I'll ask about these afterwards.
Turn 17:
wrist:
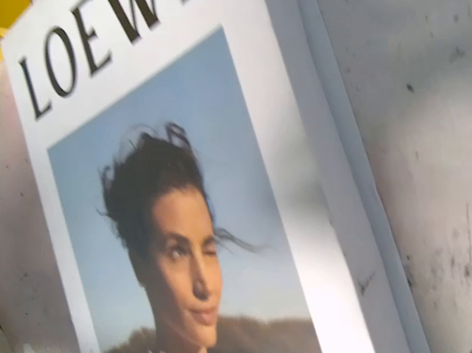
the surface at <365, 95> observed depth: 155 millimeters
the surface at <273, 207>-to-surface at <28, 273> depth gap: 210 millimeters
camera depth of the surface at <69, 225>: 214 millimeters
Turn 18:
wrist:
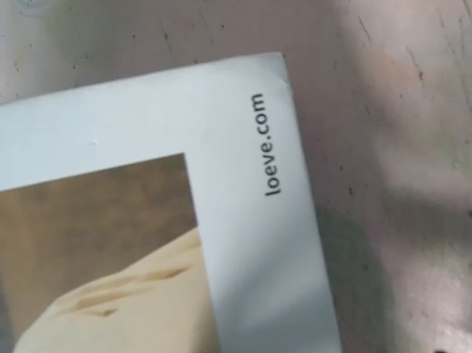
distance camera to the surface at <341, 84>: 119 millimeters
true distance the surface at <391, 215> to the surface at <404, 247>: 10 millimeters
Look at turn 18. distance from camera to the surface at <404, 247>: 110 millimeters
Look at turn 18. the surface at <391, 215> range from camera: 112 millimeters
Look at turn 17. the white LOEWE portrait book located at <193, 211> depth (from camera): 158 millimeters
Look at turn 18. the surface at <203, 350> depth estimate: 91 millimeters
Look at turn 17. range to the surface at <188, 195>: 159 millimeters
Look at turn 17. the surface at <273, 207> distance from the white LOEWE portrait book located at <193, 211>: 38 millimeters
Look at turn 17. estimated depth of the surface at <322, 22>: 163 millimeters
